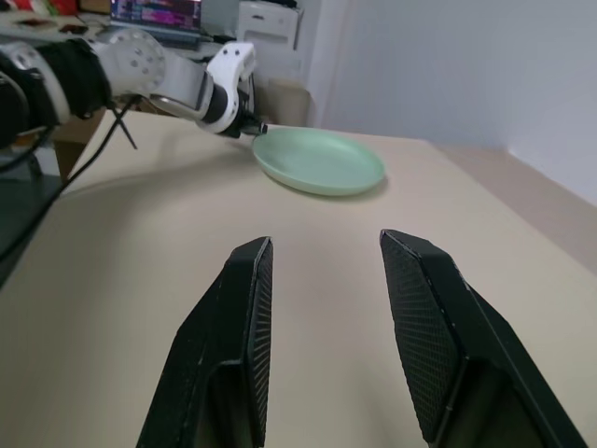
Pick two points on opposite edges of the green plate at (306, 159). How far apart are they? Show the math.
Real size ≈ 19.4 cm
Edge pixels: (253, 151), (383, 173)
Size in the image = √((383 − 253)² + (173 − 151)²) = 132 px
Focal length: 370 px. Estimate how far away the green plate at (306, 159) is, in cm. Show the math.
Depth = focal length × real size ÷ size in the image = 370 × 19.4 ÷ 132 = 54.4 cm
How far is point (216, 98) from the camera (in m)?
0.43
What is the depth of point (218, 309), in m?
0.07
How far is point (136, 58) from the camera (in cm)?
34.9
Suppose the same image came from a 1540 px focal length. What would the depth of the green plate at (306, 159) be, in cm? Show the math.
Depth = focal length × real size ÷ size in the image = 1540 × 19.4 ÷ 132 = 226.3 cm
